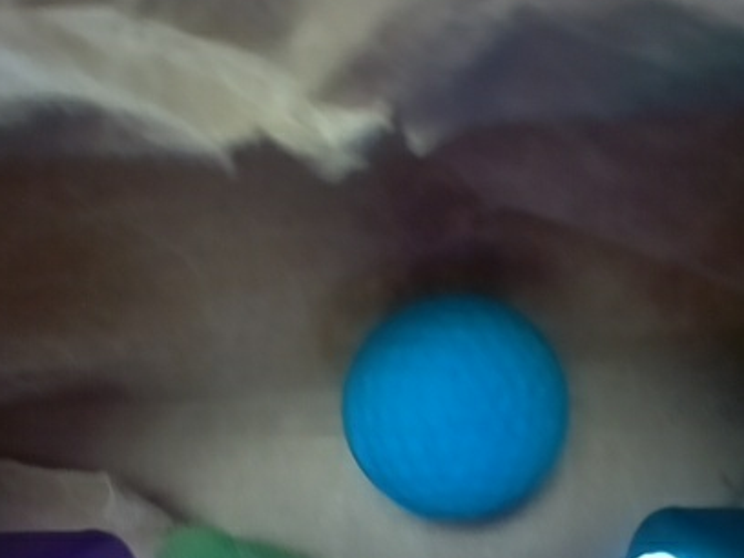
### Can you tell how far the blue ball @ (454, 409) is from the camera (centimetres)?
approx. 9.7cm

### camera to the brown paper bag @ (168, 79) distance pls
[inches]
approx. 2.0in

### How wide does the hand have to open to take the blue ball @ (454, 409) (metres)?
approx. 0.039m

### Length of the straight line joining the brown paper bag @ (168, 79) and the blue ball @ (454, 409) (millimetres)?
approx. 65mm

